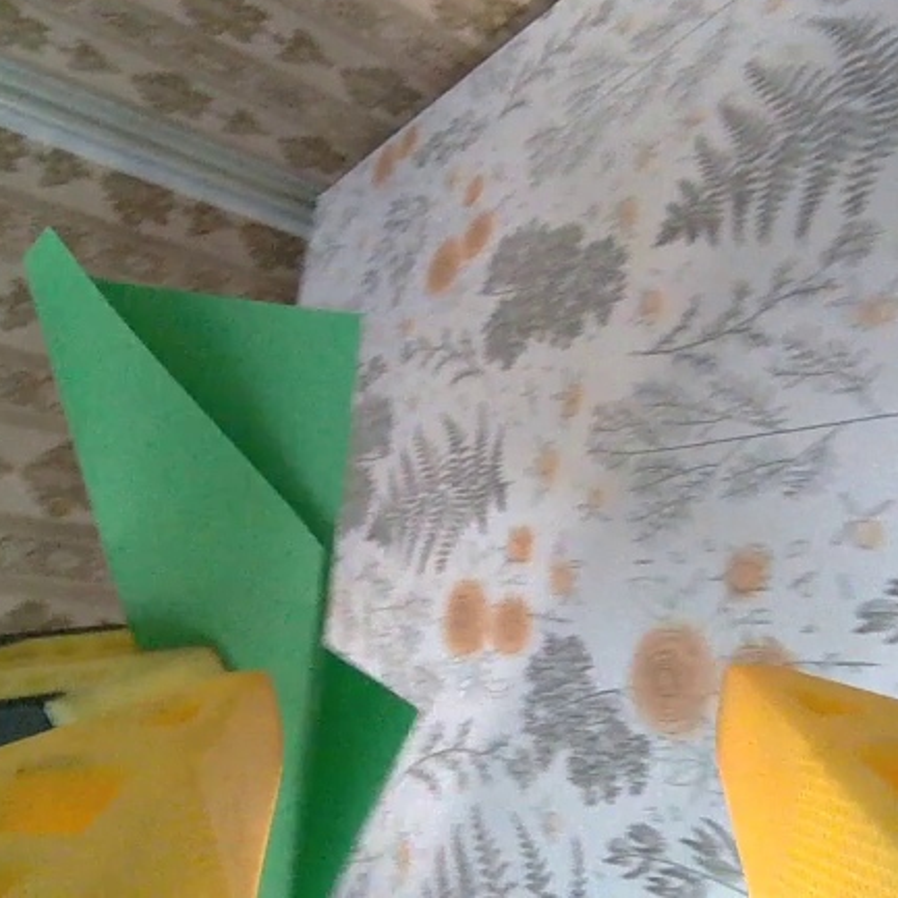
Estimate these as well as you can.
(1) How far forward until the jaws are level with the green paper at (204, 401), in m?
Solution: 0.105
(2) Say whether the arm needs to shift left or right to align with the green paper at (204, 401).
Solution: left
